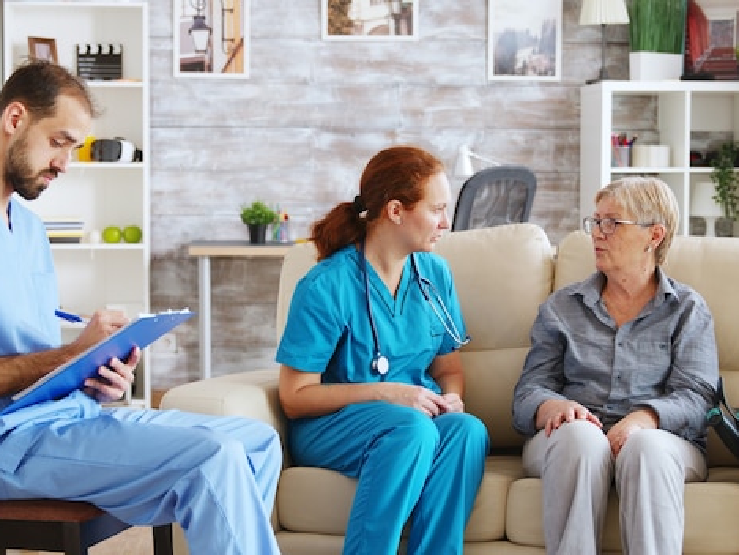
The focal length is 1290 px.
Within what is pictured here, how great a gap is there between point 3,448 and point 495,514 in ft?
3.49

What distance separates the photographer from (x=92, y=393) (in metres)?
2.55

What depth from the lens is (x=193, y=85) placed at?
602cm

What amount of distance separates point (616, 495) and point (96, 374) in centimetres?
113

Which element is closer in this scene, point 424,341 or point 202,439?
point 202,439

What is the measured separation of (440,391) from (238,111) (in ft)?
10.5

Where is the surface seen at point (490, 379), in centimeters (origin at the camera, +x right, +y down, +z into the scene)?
(31, 26, 327)

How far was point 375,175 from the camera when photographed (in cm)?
302

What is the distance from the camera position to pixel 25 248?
2.54 metres

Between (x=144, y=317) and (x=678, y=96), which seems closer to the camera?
(x=144, y=317)

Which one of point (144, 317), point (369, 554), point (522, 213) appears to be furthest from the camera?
point (522, 213)

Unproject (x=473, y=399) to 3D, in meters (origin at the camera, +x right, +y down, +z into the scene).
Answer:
(0.26, 0.31, 3.27)

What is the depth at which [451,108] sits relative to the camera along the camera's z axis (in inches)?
239

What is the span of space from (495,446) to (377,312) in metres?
0.53

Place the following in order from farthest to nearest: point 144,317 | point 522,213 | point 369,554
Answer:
point 522,213 → point 369,554 → point 144,317

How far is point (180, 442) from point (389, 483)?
549 mm

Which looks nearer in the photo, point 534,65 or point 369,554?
point 369,554

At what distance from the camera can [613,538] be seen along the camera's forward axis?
8.98ft

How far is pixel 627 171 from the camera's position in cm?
583

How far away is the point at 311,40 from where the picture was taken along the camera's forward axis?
6.04 metres

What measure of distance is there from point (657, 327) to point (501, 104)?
323cm

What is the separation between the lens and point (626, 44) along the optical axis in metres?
6.11

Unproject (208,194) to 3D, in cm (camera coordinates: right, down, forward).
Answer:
(-75, -39, 607)
